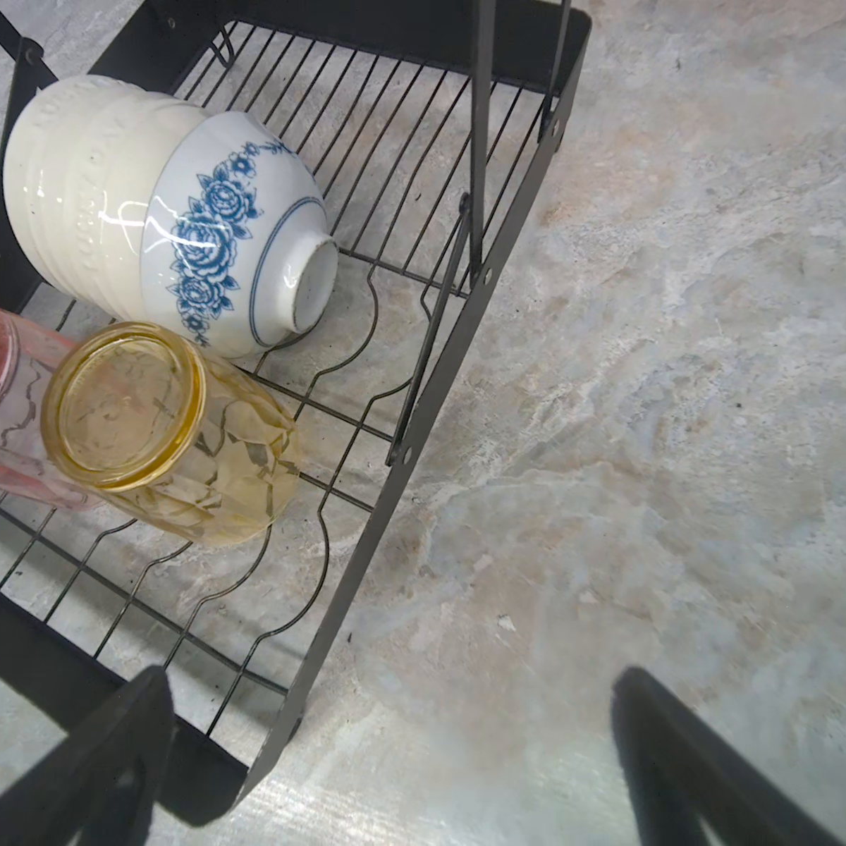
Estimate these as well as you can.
Gripper needs to face the cream ribbed bowls seen at x=84, y=183. What's the shift across and up/down? No need to be exact. Answer in a sentence.
In the wrist camera view, aligning the jaws with the cream ribbed bowls seen at x=84, y=183 takes a move of 13 cm to the left and 8 cm up.
10 cm forward along the gripper axis — would that still leave it short of the cream ribbed bowls seen at x=84, y=183?
Yep.
